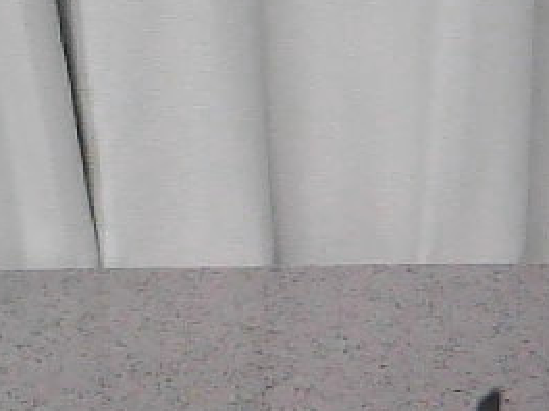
spatial distance the surface at (x=500, y=142) to the surface at (x=493, y=102):
27 mm
the surface at (x=456, y=229) ↔ the surface at (x=294, y=19) distance:
162 mm
the surface at (x=294, y=19) camera depth:
613 mm
range to the surface at (x=159, y=115):
594 mm
the surface at (x=319, y=133) z-depth:
638 mm
camera depth of the surface at (x=493, y=102):
586 mm
viewer distance to the surface at (x=500, y=142):
599 mm
